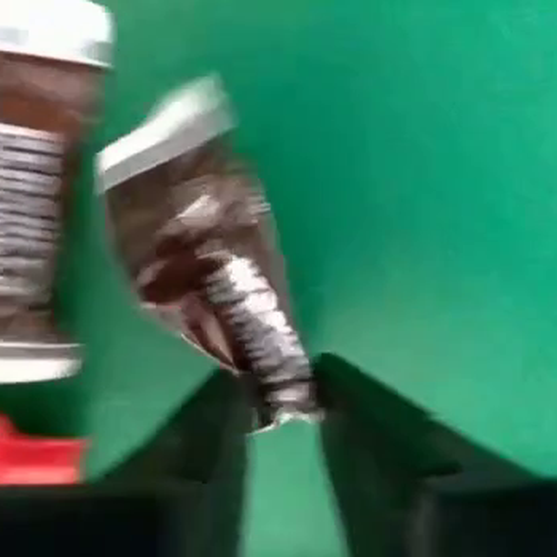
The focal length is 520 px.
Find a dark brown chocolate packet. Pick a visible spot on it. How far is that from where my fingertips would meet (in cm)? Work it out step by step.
Where the fingertips would meet: pixel (291, 376), depth ≈ 10.9 cm
Dark brown chocolate packet: pixel (180, 191), depth ≈ 9.2 cm
Ahead = object depth - fingertip depth = 9.2 - 10.9 = -1.7 cm
Right of the fingertips ≈ -2.1 cm
Down from the fingertips ≈ -3.5 cm
Distance = √(ahead² + right² + down²) = √((-1.7)² + (-2.1)² + (-3.5)²) = 4.4 cm
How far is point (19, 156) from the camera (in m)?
0.094
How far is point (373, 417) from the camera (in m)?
0.076
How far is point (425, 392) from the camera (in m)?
0.123
